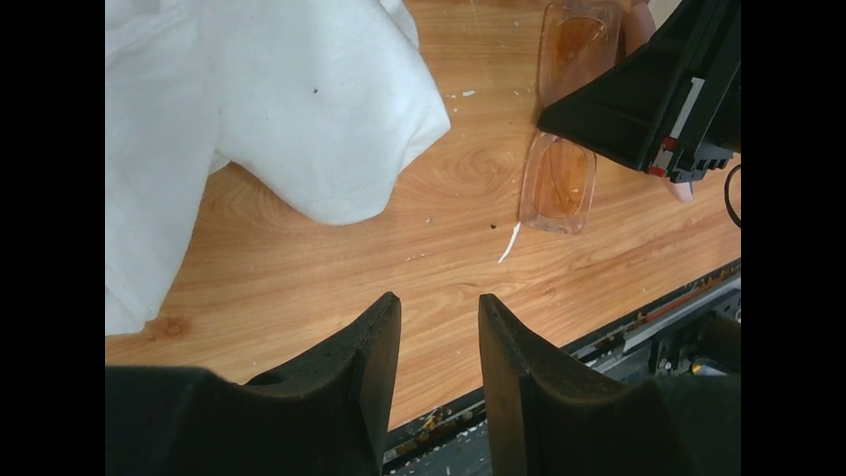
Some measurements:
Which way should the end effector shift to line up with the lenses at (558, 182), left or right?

Right

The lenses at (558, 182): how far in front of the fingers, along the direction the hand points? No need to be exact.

16 centimeters

